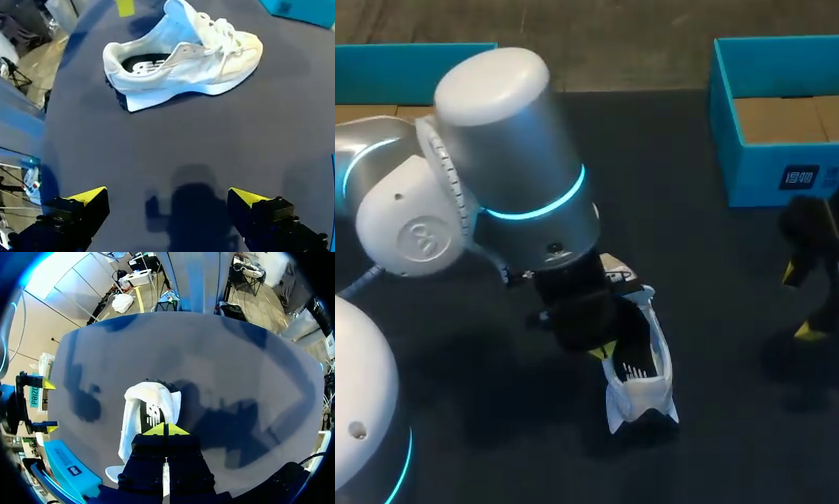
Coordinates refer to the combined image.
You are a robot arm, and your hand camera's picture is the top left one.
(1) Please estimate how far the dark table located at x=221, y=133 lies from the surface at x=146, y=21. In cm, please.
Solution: 35.2 cm
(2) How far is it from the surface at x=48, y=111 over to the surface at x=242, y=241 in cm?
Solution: 50.6 cm
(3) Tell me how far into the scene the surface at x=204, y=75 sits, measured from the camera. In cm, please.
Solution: 24.9 cm
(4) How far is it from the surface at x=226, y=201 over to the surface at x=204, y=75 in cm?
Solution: 20.2 cm
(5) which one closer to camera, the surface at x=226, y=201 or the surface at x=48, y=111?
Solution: The surface at x=226, y=201
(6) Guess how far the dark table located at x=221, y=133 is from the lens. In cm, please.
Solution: 26.6 cm
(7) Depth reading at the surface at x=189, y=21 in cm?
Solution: 17.0 cm
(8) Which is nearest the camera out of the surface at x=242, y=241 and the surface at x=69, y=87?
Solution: The surface at x=242, y=241
